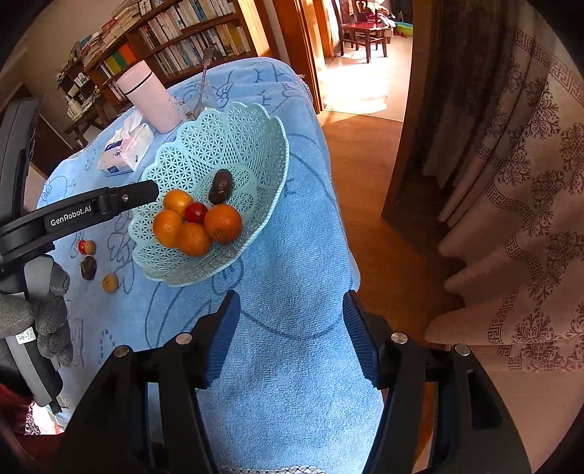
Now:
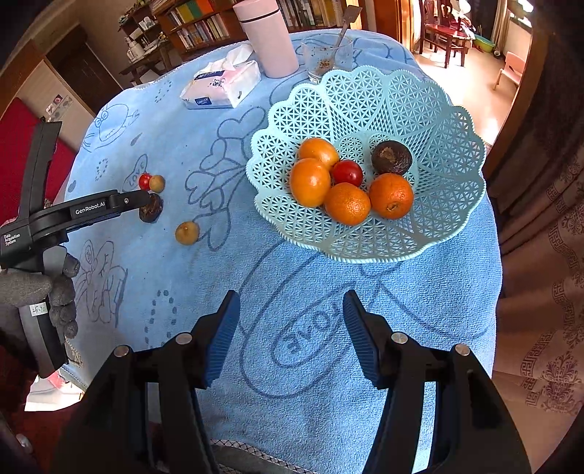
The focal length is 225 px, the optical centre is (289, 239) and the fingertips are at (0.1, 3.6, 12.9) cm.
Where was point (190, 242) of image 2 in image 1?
[113, 290]
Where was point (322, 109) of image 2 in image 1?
[182, 160]
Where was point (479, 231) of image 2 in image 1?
[310, 230]
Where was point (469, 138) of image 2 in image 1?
[284, 145]
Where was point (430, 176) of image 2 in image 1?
[264, 192]
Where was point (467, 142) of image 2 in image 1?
[283, 149]
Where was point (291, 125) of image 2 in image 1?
[161, 182]
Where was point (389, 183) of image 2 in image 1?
[213, 213]
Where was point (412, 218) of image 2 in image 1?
[245, 236]
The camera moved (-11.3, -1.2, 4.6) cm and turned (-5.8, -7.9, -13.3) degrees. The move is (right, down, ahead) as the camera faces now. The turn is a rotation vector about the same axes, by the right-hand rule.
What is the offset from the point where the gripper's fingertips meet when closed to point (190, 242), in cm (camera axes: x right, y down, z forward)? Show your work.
In image 1: (113, 290)
Lens distortion: too large to triangulate
Depth by eye: about 22.8 cm
Right of the camera: about -10.7 cm
Down from the camera: about 0.4 cm
Offset = (right, down, depth) - fingertips = (-10.7, 0.4, 22.8) - (0.1, 3.6, 12.9) = (-10.8, -3.2, 9.9) cm
Is that point where the fingertips would close? no
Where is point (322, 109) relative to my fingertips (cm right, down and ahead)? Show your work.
In image 1: (182, 160)
Lens distortion: too large to triangulate
Depth by eye: about 22.1 cm
Right of the camera: about 3.7 cm
Down from the camera: about -14.6 cm
Offset = (right, down, depth) - fingertips = (3.7, -14.6, 22.1) - (0.1, 3.6, 12.9) = (3.6, -18.2, 9.2) cm
Is that point where the fingertips would close? no
